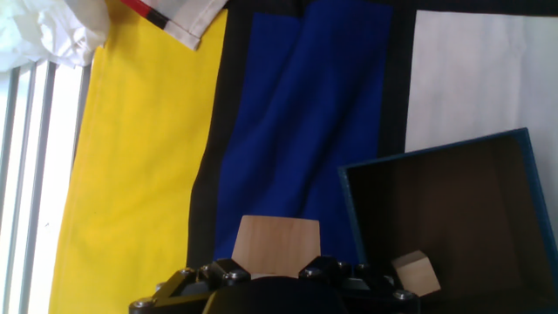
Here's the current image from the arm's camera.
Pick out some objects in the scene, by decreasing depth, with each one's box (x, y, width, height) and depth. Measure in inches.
1. white plastic bag: [0, 0, 110, 72]; 15.1 in
2. dark blue open box: [340, 128, 218, 185]; 14.5 in

